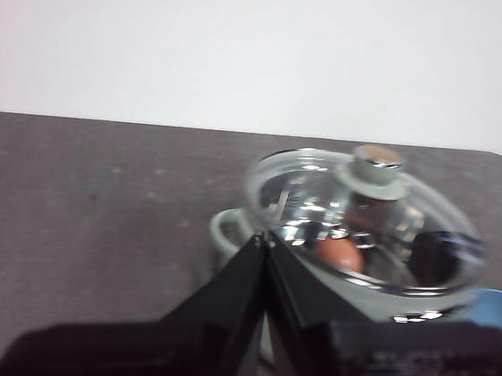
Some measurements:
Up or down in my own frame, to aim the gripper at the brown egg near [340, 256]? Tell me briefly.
Go down.

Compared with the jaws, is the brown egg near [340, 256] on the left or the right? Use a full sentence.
To reach the brown egg near [340, 256], the hand has to go right.

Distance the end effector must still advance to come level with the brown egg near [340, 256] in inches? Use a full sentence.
The remaining forward travel before the fingers are even with the brown egg near [340, 256] is 9.7 inches.

